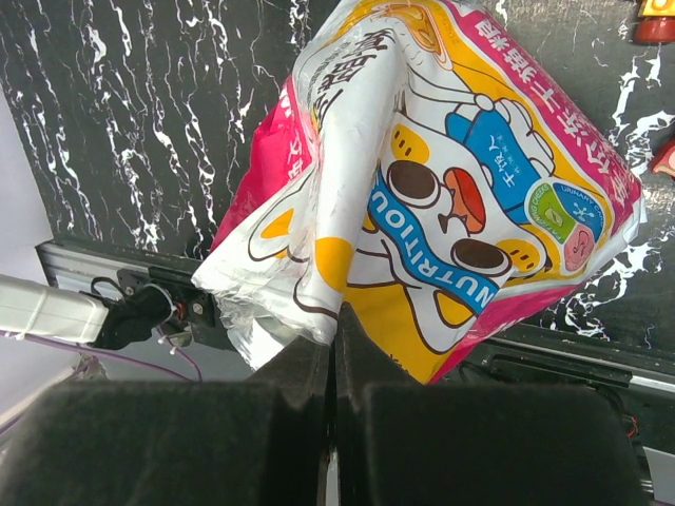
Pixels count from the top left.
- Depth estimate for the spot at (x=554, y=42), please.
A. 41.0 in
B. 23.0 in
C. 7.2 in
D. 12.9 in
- D.
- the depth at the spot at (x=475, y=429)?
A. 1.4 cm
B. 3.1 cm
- B.
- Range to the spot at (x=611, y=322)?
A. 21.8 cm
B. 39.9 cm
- B.
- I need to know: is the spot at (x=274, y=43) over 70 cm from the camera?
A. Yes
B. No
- B.
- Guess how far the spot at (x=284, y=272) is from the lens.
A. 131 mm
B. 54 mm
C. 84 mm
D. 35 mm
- A.
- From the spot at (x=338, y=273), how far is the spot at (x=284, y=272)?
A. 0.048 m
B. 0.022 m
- B.
